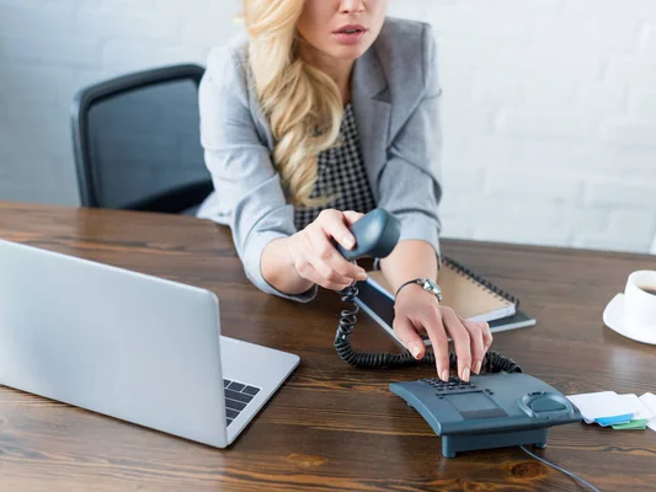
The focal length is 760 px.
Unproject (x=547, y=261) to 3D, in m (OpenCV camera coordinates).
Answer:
(0.40, 0.03, 1.38)

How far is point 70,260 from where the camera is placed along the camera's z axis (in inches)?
31.7

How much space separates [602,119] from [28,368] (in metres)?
1.86

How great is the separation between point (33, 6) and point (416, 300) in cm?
172

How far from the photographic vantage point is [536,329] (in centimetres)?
115

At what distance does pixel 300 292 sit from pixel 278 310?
4cm

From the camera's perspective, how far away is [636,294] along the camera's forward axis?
1137 mm

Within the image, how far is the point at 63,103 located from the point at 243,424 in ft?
5.89

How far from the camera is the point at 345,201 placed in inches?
59.7

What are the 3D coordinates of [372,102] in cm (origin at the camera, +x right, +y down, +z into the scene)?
(9, -28, 146)

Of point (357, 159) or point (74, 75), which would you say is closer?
point (357, 159)

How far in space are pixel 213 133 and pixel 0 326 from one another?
0.58 metres

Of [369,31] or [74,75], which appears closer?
[369,31]

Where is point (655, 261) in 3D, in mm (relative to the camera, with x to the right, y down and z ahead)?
(607, 29, 1397)

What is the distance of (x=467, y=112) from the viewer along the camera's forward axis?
2.28 m

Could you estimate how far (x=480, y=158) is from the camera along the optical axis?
2348 millimetres

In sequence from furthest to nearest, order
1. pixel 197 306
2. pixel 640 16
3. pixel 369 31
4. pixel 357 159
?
1. pixel 640 16
2. pixel 357 159
3. pixel 369 31
4. pixel 197 306

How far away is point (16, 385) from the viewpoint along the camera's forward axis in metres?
0.96

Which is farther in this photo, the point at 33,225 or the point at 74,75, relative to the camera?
the point at 74,75

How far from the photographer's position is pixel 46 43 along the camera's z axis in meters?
2.31

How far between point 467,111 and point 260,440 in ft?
5.29

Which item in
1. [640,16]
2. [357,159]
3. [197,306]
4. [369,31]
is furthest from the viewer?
[640,16]

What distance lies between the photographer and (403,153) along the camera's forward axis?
1.47 meters
